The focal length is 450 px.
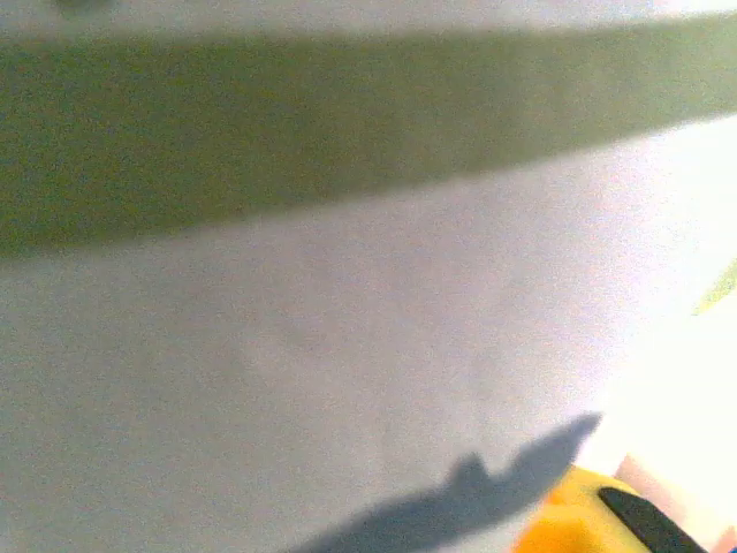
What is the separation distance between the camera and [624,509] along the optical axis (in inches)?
2.38

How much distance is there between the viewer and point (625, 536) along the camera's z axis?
5.4cm

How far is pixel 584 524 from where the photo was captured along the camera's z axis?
0.058 meters
